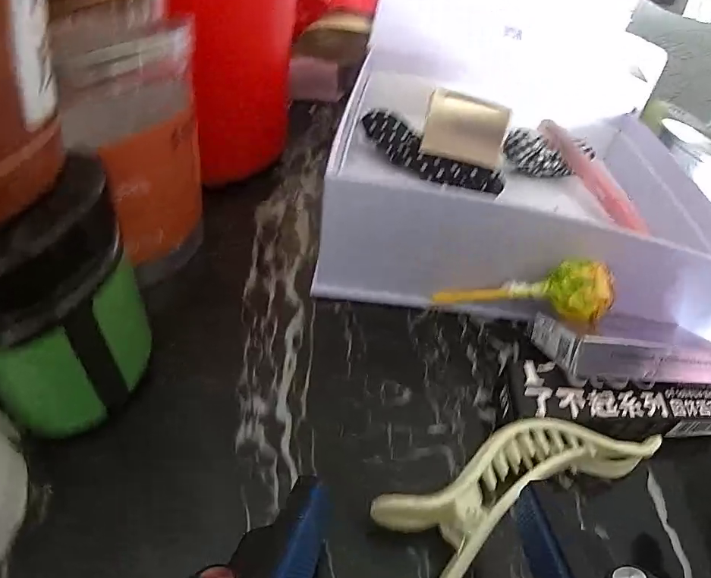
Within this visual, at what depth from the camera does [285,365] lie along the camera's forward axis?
176mm

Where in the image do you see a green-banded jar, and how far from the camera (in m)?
[56,340], 0.117 m

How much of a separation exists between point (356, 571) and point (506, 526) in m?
0.052

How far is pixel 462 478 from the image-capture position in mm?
129

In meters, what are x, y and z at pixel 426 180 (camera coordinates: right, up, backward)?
(0.042, 0.067, -0.275)

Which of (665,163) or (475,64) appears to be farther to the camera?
(475,64)

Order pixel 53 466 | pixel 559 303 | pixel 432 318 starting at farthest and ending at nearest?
1. pixel 432 318
2. pixel 559 303
3. pixel 53 466

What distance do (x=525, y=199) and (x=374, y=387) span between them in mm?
177

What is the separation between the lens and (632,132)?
31.8 cm

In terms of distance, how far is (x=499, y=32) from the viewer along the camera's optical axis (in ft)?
1.088

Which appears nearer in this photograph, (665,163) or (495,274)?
(495,274)

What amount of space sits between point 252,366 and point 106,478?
0.229 feet

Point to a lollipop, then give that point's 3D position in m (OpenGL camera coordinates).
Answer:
(580, 290), at (0.085, 0.001, -0.163)

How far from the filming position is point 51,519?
0.120 metres

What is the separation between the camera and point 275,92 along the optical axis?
252 mm

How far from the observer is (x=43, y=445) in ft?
0.456

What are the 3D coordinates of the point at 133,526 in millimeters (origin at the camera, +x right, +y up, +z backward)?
(-74, -72, -123)

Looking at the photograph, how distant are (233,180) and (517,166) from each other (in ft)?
0.632

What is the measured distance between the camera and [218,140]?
241mm
